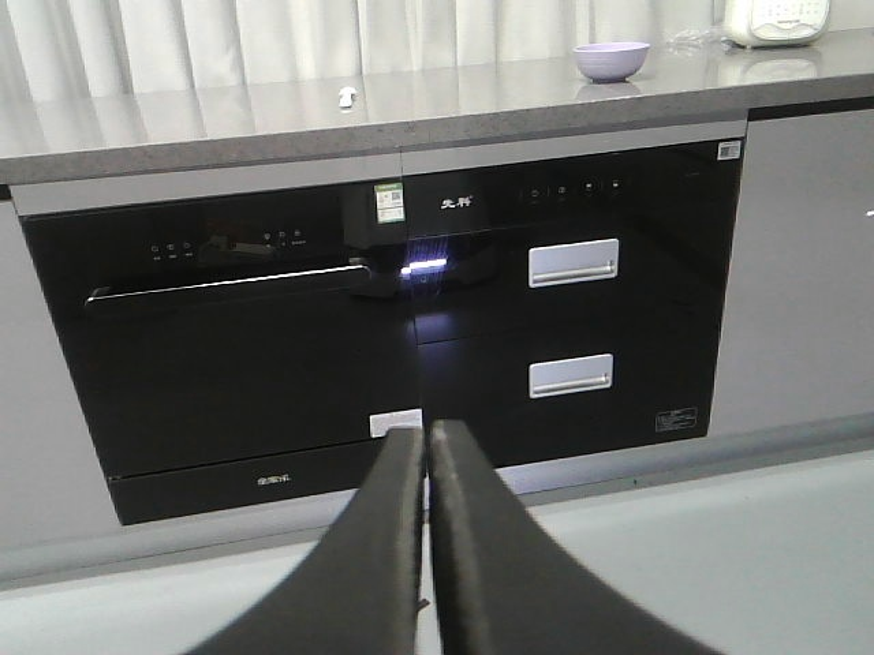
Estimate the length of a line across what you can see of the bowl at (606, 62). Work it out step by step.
Physical size ≈ 11.0 cm
Edge pixels: (576, 62), (642, 62)
Size in pixels = 642 − 576 = 66 px
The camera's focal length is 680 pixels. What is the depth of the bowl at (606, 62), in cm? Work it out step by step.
Depth = focal length × physical size ÷ size in pixels = 680 × 11.0 ÷ 66 = 113.3 cm
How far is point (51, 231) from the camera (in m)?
1.023
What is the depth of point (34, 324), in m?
1.075
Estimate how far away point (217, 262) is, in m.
1.088
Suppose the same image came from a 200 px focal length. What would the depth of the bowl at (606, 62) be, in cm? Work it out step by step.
Depth = focal length × physical size ÷ size in pixels = 200 × 11.0 ÷ 66 = 33.3 cm
